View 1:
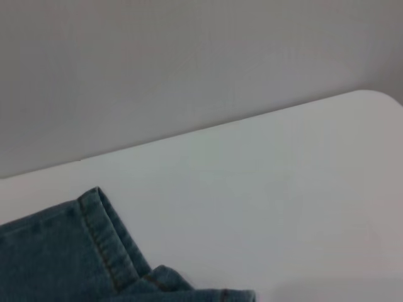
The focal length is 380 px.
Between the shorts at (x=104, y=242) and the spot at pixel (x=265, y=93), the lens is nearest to the shorts at (x=104, y=242).
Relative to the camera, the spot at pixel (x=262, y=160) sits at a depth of thirty-three centimetres.
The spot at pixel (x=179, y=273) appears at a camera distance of twenty-six centimetres.
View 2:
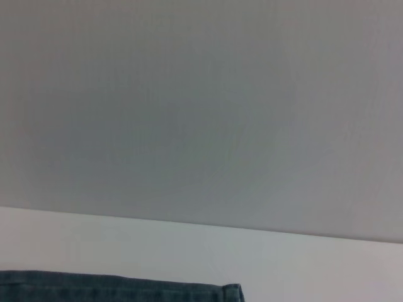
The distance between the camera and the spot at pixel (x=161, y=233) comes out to forty-five centimetres.
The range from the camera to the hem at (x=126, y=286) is thirty-eight centimetres.
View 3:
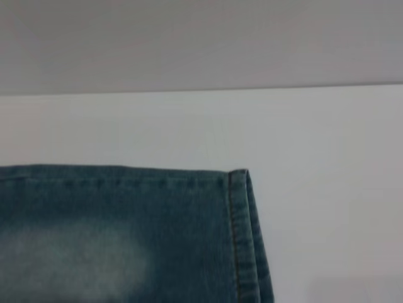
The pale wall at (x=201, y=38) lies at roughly forty centimetres from the camera.
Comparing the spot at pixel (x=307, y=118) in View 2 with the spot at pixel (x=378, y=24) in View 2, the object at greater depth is the spot at pixel (x=307, y=118) in View 2.
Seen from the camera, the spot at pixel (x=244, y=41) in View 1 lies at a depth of thirty-two centimetres.
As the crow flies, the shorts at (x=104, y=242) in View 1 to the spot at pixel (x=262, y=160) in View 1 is fifteen centimetres.
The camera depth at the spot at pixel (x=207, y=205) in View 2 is forty-five centimetres.
